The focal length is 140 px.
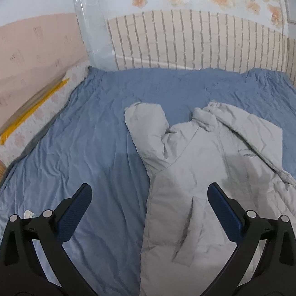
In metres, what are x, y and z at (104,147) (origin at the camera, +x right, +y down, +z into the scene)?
(-0.182, -0.004, 0.581)

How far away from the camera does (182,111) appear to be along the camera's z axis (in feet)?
2.254

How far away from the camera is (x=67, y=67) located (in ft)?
2.523

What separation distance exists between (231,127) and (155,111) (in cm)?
30.6

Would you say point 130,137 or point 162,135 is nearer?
point 162,135

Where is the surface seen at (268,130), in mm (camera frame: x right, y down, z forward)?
(488, -72, 423)

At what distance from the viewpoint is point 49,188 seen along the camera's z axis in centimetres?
45.8

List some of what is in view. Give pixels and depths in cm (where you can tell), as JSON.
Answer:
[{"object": "wrinkly blue sheet", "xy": [94, 145], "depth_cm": 59.1}, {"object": "pink wall", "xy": [16, 59]}, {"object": "brick-pattern wall", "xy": [193, 43], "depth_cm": 88.9}, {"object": "yellow strip", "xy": [32, 109], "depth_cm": 54.8}, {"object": "pale grey puffer jacket", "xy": [216, 172], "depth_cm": 37.5}]

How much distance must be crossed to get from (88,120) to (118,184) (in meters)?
0.438

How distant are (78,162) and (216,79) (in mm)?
1061

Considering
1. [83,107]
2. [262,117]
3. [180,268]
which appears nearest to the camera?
[180,268]

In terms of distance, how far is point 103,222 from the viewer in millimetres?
373

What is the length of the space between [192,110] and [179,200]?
50.3 cm

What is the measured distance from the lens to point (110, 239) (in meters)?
0.334

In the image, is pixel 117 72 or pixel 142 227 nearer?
pixel 142 227

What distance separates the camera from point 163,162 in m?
0.418

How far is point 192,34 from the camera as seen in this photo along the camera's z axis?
83.4cm

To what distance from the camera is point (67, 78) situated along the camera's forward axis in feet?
2.582
